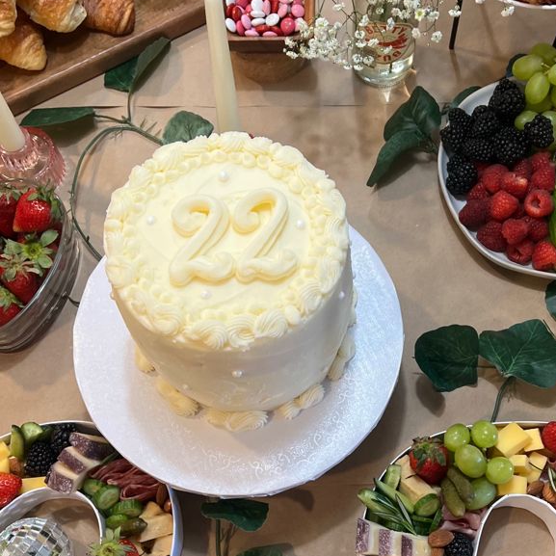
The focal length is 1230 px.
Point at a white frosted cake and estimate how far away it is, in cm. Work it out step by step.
Pixel: (231, 275)
Edge pixels: (195, 138), (264, 420)
Size in the image = sqrt((264 - 195)^2 + (420 - 138)^2) = 290 px
Physical size ≈ 20.1 cm
Depth = focal length * physical size / size in the image = 1230 * 20.1 / 290 = 85.3 cm
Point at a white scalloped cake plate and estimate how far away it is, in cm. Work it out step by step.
Pixel: (246, 449)
Edge pixels: (91, 412), (393, 384)
Size in the image = sqrt((393 - 91)^2 + (412 - 384)^2) = 303 px
Physical size ≈ 23.5 cm
Depth = focal length * physical size / size in the image = 1230 * 23.5 / 303 = 95.4 cm
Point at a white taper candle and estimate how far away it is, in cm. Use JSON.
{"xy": [220, 62], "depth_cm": 91.8}
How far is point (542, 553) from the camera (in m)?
1.017
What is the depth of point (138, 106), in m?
1.203
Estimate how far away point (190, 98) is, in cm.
120.8
